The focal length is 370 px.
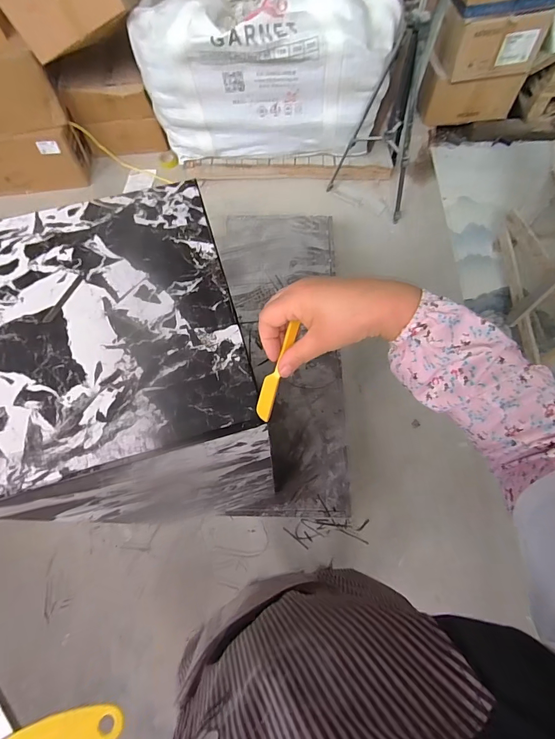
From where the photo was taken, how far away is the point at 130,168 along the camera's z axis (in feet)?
6.410

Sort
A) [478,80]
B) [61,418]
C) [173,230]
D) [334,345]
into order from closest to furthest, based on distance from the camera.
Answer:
[334,345], [61,418], [173,230], [478,80]

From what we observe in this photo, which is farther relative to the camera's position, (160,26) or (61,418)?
(160,26)

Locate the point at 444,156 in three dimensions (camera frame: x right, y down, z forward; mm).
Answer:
(851, -1087, 1887)

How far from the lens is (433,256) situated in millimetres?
1752

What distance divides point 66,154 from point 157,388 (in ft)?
6.421

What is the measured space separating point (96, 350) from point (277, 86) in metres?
1.587

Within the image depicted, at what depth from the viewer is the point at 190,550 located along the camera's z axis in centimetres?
125.0

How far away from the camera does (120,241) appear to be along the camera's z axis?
0.464 metres

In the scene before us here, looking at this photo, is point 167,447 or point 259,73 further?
point 259,73

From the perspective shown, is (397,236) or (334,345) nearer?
(334,345)

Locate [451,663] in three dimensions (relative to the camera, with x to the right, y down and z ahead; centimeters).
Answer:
(11.2, 19.0, 23.9)

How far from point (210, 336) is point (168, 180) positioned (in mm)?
1938

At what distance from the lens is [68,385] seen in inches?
15.25

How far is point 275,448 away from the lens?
1257 millimetres

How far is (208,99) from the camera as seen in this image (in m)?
1.547

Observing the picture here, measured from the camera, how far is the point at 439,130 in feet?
6.794

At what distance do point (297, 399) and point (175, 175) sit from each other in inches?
57.26

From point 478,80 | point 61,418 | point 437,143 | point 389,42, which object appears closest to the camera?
point 61,418

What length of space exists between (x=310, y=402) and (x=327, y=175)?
1.254 m

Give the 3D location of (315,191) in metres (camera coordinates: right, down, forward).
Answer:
(0.201, -0.943, 1.950)

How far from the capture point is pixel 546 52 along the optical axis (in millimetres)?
1695

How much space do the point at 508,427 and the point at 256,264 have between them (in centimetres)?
142.4
